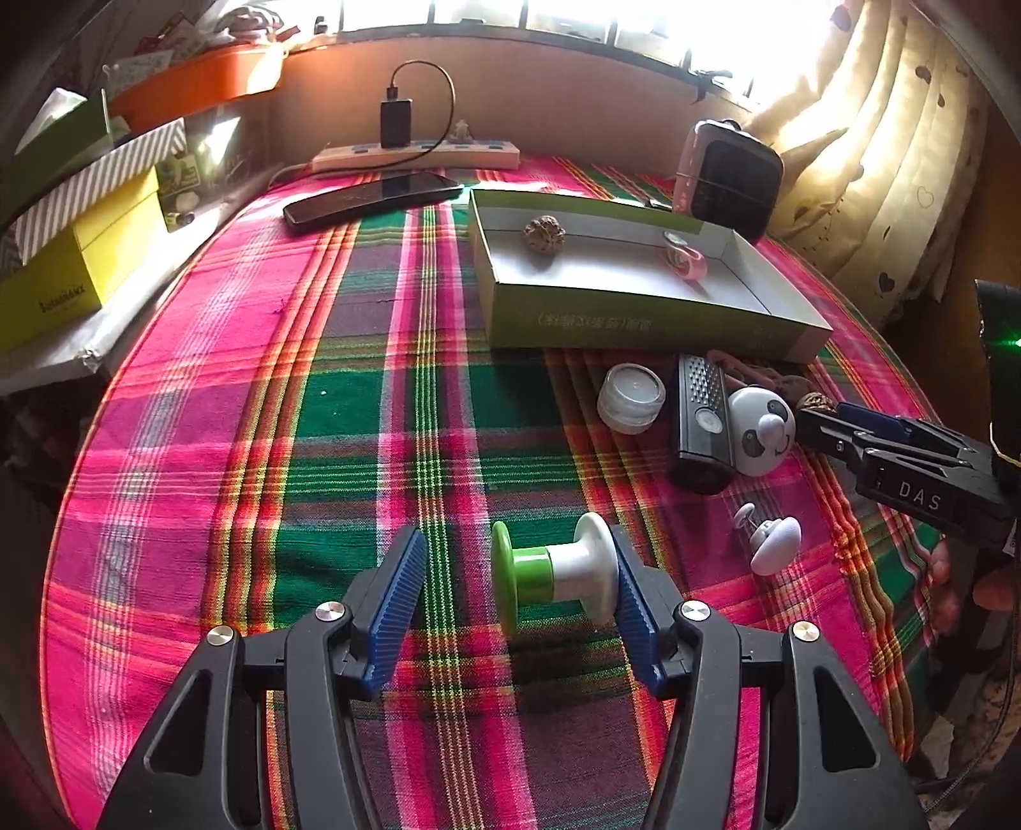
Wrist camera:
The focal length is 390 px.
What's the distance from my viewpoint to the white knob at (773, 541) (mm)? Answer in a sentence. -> From the lens, the white knob at (773, 541) is about 117 millimetres away.
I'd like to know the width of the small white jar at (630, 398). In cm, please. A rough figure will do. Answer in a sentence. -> Side to side, the width of the small white jar at (630, 398) is about 3 centimetres.
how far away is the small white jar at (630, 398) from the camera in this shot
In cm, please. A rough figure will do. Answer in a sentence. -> The camera sees the small white jar at (630, 398) at a depth of 15 centimetres.
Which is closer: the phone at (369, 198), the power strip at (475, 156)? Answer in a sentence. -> The nearer to the camera, of the phone at (369, 198) and the power strip at (475, 156), is the phone.
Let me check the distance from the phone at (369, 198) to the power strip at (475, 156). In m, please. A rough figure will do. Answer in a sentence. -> The distance of the phone at (369, 198) from the power strip at (475, 156) is about 0.19 metres.
